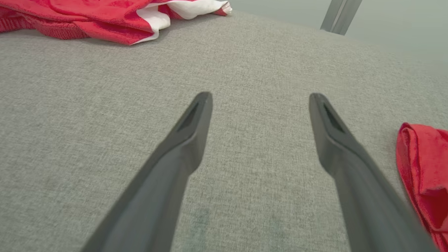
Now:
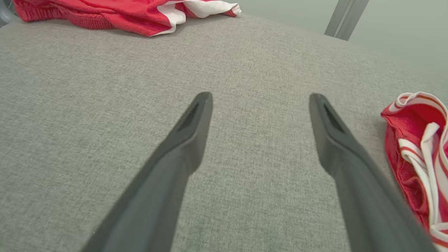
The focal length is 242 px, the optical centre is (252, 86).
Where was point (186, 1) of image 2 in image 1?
[169, 3]
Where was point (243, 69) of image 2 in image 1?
[235, 78]
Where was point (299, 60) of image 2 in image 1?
[297, 63]
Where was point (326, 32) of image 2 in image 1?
[322, 26]
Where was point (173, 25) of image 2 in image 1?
[155, 31]
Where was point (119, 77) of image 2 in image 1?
[94, 97]
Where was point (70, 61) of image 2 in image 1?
[38, 80]
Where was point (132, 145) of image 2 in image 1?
[109, 182]
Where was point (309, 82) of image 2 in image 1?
[310, 90]
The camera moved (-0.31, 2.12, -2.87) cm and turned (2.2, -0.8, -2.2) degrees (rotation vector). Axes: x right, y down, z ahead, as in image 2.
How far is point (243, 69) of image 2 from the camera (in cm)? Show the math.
Same point in image 1: (235, 78)
Lens distortion: small
Corrected for the turn = (235, 78) rotated by (-2.2, 0.8, 2.2) degrees = (239, 87)
Disparity in y = 87 − 69 = 18 px
Pixels from centre = 87 − 86 = 1 px
Depth = (focal length × move down − pixels from centre × move ahead) / disparity = (242 × 2.12 − 1 × (-2.87)) / 18 = (513.04 − (-2.87)) / 18 = 515.91 / 18 = 28.7 cm
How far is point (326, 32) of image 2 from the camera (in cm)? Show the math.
Same point in image 1: (322, 26)
Lens distortion: small
Corrected for the turn = (322, 26) rotated by (-2.2, 0.8, 2.2) degrees = (327, 38)
Disparity in y = 38 − 32 = 6 px, too small to triangulate
Estimated depth ≈ 75.2 cm
